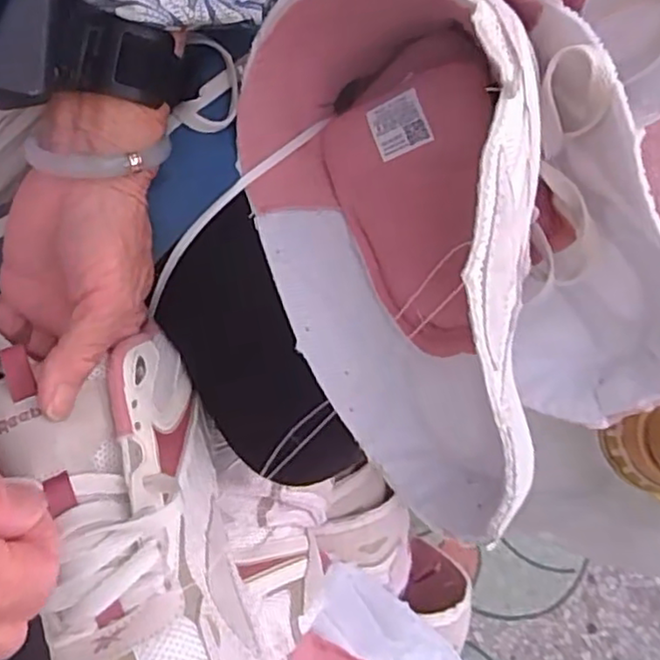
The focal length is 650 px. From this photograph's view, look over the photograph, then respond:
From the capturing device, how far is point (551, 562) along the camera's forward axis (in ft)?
2.325

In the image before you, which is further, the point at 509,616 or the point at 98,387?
the point at 509,616

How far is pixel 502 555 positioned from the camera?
714 millimetres

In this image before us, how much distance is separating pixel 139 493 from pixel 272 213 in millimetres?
140

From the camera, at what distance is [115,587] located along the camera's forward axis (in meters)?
0.263

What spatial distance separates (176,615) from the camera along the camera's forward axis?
0.269 meters

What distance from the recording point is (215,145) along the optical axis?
0.312 m

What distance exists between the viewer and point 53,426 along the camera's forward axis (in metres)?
0.272

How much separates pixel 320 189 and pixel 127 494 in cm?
16.8

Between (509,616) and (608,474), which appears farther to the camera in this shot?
(509,616)

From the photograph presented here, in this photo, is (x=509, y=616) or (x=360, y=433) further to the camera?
(x=509, y=616)

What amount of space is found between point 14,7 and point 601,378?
0.293 m

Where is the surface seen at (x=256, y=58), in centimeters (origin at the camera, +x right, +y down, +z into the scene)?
(-3.6, -13.0, 28.9)

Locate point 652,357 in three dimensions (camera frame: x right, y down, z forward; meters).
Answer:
(0.126, 0.006, 0.299)

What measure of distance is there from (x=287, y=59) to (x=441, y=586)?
19.41 inches

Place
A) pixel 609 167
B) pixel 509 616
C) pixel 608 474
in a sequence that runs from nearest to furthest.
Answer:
1. pixel 609 167
2. pixel 608 474
3. pixel 509 616

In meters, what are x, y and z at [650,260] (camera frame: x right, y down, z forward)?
(0.123, -0.032, 0.284)

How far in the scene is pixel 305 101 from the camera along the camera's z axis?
0.325m

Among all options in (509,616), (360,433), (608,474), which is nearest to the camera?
(360,433)

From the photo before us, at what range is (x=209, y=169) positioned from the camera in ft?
1.024

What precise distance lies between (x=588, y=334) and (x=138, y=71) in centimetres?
23.6

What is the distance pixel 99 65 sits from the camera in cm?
26.2

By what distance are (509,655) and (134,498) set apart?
20.68 inches
